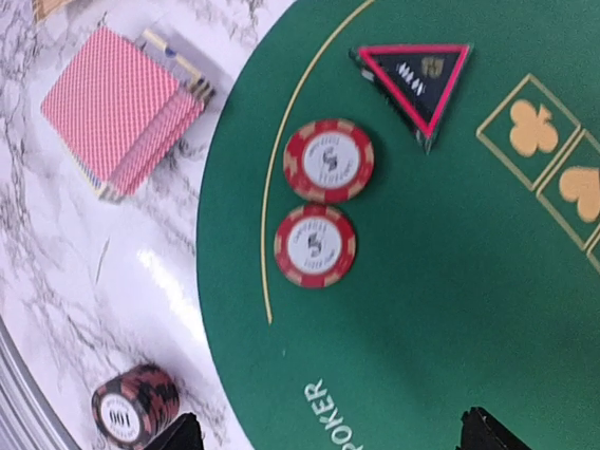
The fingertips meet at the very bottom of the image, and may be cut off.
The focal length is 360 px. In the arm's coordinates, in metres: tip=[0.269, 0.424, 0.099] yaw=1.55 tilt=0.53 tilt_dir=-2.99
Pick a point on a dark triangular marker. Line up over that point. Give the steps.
Dark triangular marker: at (417, 76)
Going straight down, the gripper lands at: (348, 365)
Offset right in the image ≈ 0.038 m
Offset up in the image ≈ 0.145 m
Image right, in the arm's axes = (cos(yaw), sin(yaw)) = (cos(1.55), sin(1.55)) = (0.021, 1.000)
Image up, in the arm's axes = (-sin(yaw), cos(yaw)) = (-1.000, 0.021)
Move = offset right × image right + offset up × image up = 0.038 × (0.021, 1.000) + 0.145 × (-1.000, 0.021) = (-0.144, 0.041) m
Target = tip + move = (0.269, 0.424) + (-0.144, 0.041) = (0.125, 0.465) m
Distance to move = √((-0.144)² + 0.041²) = 0.150 m
Lined up before the move (within 0.02 m)? 0.150 ≥ 0.02, so no
